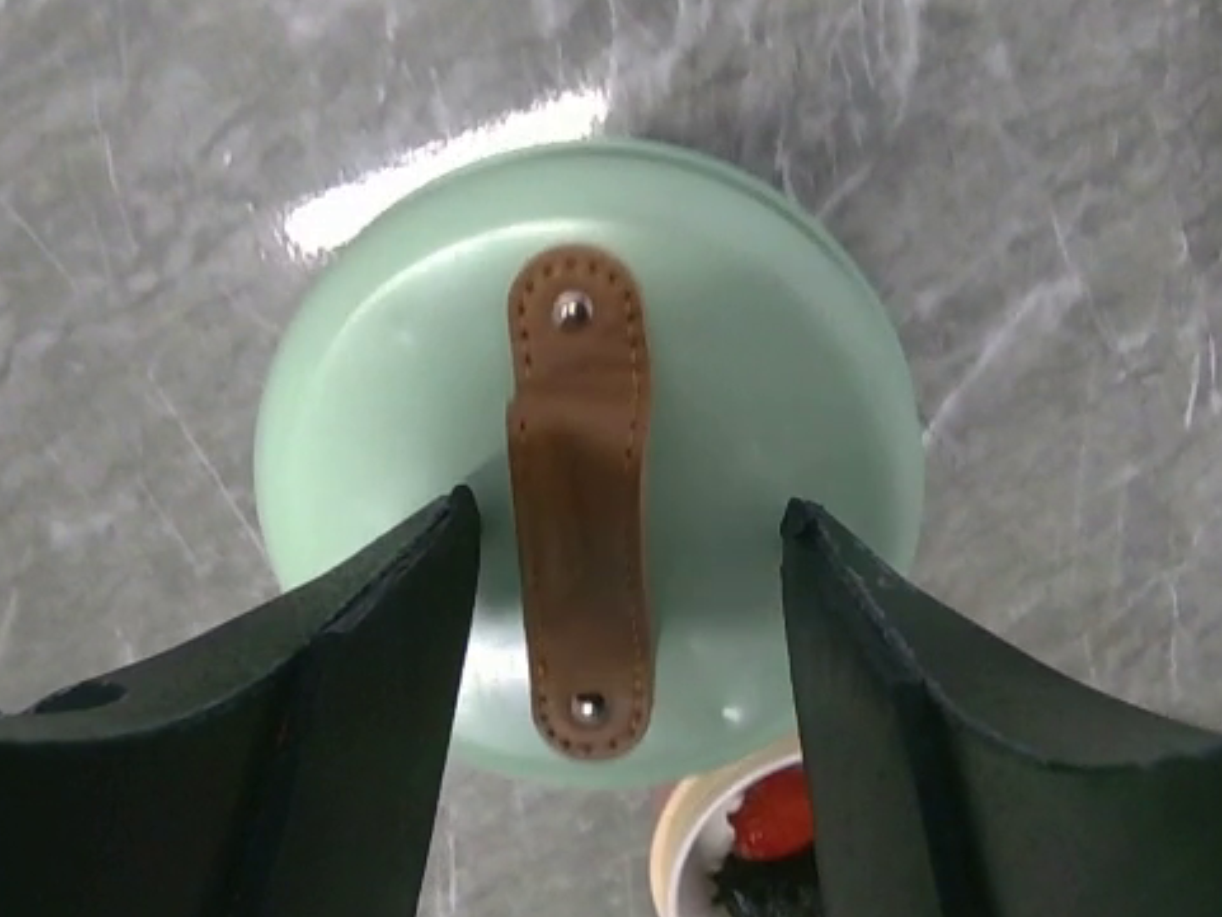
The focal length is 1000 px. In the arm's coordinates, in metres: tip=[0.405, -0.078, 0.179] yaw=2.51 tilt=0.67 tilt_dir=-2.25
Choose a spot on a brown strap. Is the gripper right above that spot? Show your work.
Brown strap: pixel (577, 412)
Spot straight below the gripper: (627, 518)
Gap right in the picture ≈ -0.007 m
Gap up in the picture ≈ 0.018 m
Picture right, in the arm's axes = (cos(yaw), sin(yaw)) = (cos(2.51), sin(2.51)) = (-0.807, 0.590)
Picture up, in the arm's axes = (-sin(yaw), cos(yaw)) = (-0.590, -0.807)
Move = gap right × picture right + gap up × picture up = -0.007 × (-0.807, 0.590) + 0.018 × (-0.590, -0.807) = (-0.005, -0.019) m
Target = tip + move = (0.405, -0.078) + (-0.005, -0.019) = (0.400, -0.097) m
Distance to move = √((-0.005)² + (-0.019)²) = 0.01965 m
Lined up (within 0.02 m)? 0.01965 < 0.02, so yes
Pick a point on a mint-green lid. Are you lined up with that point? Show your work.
Mint-green lid: pixel (781, 369)
Spot straight below the gripper: (627, 518)
Gap right in the picture ≈ 0.023 m
Gap up in the picture ≈ 0.022 m
Picture right, in the arm's axes = (cos(yaw), sin(yaw)) = (cos(2.51), sin(2.51)) = (-0.807, 0.590)
Picture up, in the arm's axes = (-sin(yaw), cos(yaw)) = (-0.590, -0.807)
Move = gap right × picture right + gap up × picture up = 0.023 × (-0.807, 0.590) + 0.022 × (-0.590, -0.807) = (-0.032, -0.004) m
Target = tip + move = (0.405, -0.078) + (-0.032, -0.004) = (0.373, -0.082) m
Distance to move = √((-0.032)² + (-0.004)²) = 0.032 m
Lined up (within 0.02 m)? 0.032 ≥ 0.02, so no
